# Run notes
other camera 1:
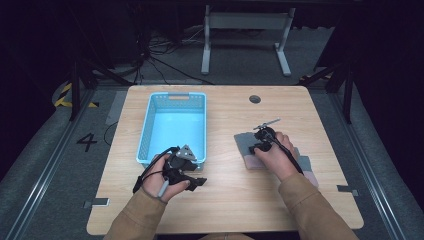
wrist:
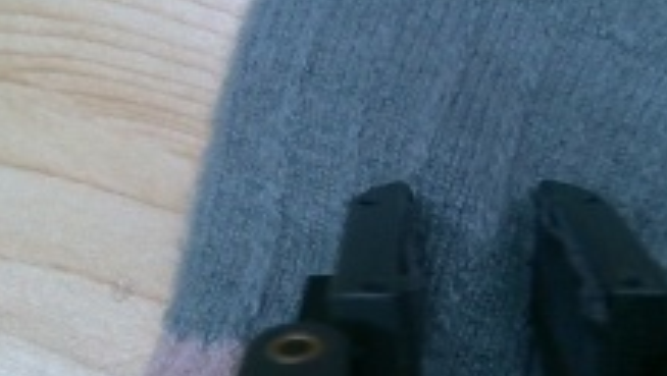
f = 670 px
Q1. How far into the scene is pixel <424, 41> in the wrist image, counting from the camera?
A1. Around 10.4 cm

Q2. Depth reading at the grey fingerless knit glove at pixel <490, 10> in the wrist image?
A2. Around 10.4 cm

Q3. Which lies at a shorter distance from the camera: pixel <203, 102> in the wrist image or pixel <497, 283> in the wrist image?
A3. Pixel <497, 283> in the wrist image

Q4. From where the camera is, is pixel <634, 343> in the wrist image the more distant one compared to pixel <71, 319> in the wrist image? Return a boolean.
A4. False

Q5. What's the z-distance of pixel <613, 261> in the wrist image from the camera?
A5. Around 7.2 cm

